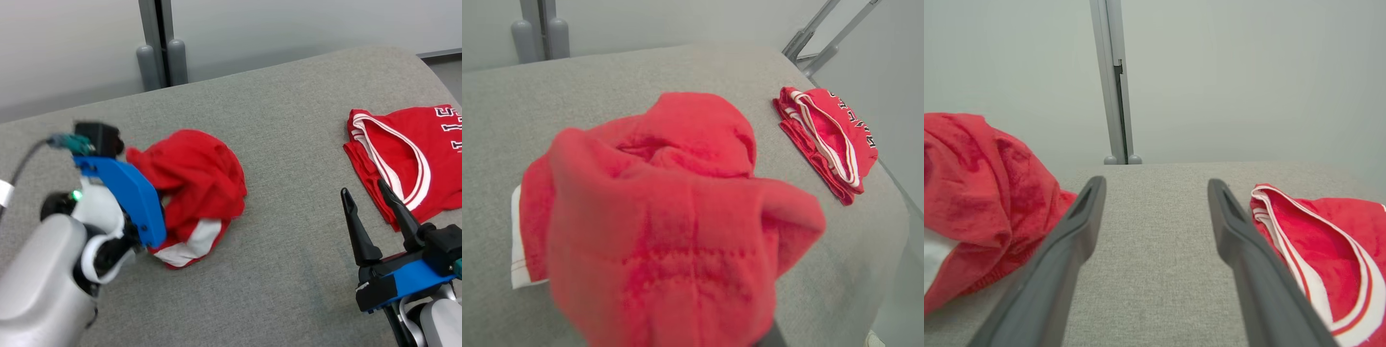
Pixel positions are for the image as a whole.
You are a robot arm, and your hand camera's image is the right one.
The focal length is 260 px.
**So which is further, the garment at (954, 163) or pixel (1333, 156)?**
pixel (1333, 156)

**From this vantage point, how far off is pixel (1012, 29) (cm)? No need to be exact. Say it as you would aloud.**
sixty centimetres

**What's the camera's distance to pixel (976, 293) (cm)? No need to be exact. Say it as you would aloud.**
twenty-three centimetres

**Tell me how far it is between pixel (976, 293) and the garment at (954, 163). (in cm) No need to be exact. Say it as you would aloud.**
twelve centimetres

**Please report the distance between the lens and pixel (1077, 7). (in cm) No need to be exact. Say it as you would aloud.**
fifty-seven centimetres

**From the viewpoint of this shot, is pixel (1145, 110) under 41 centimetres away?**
no

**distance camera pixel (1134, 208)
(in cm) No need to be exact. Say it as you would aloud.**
thirty-two centimetres

